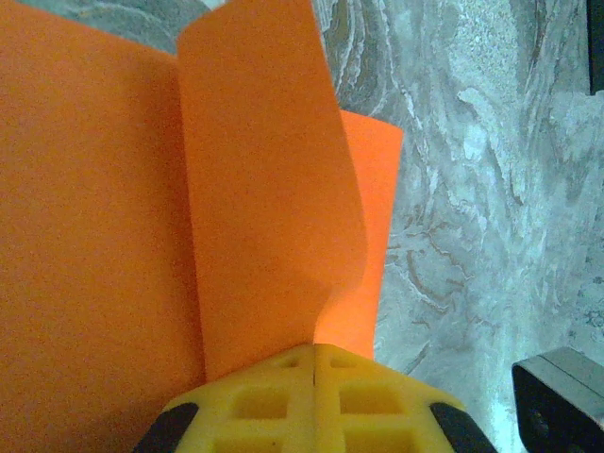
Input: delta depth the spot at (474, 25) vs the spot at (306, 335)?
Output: 4.9 cm
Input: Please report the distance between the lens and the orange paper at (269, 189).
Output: 6.4 cm
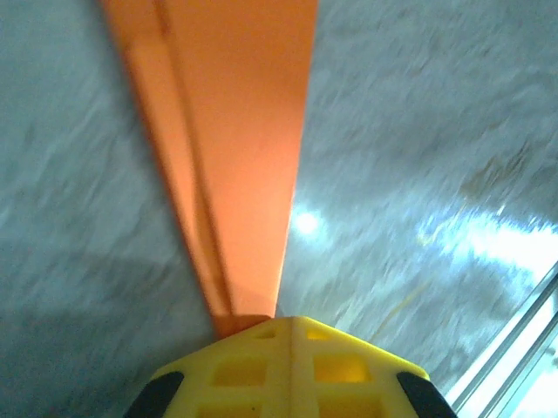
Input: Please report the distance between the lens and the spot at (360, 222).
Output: 10.2 cm
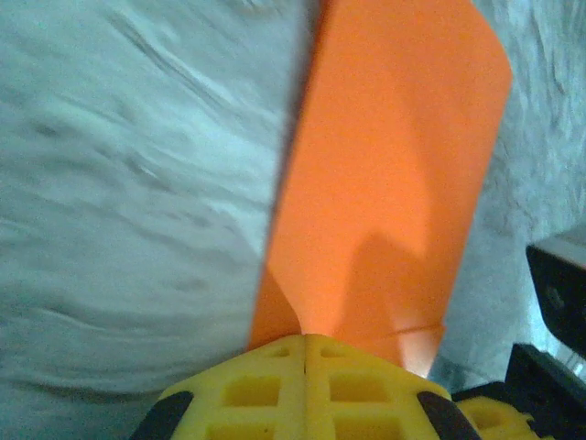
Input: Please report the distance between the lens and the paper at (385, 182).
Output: 10.1 cm
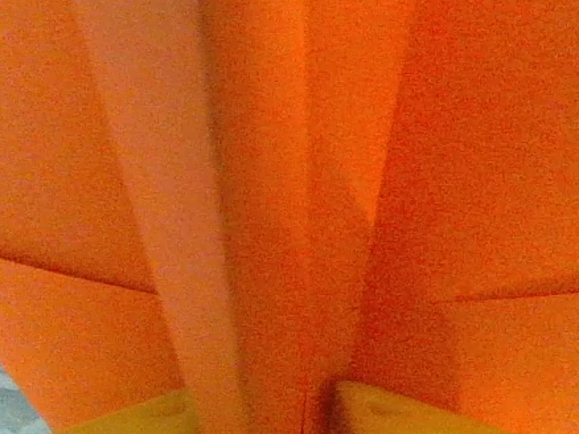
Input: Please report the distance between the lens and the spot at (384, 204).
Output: 7.8 cm
